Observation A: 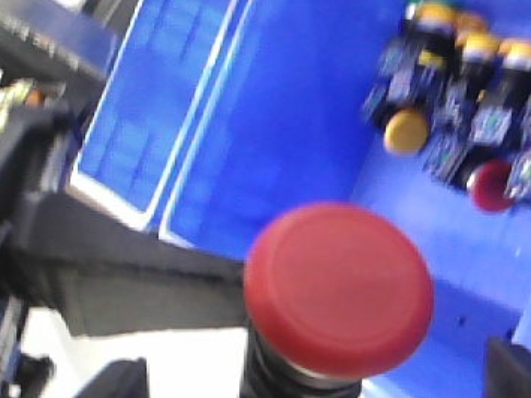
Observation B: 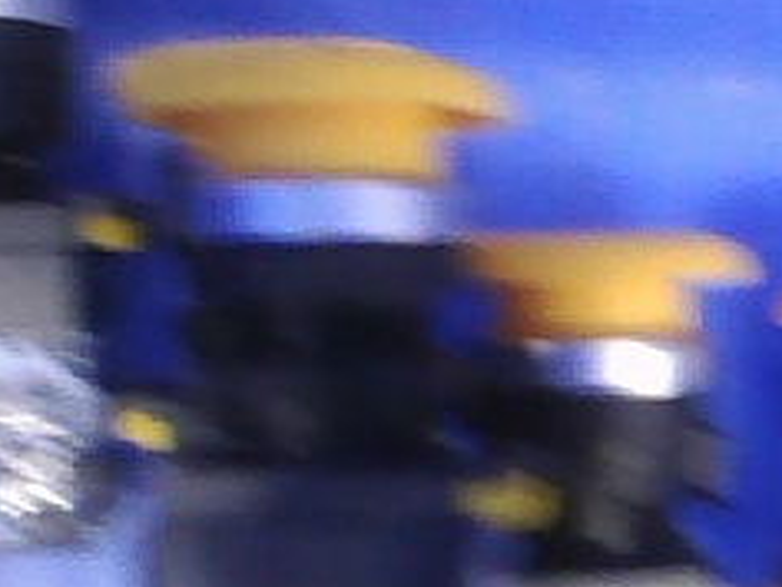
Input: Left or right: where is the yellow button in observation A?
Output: right
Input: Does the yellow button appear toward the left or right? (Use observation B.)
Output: left
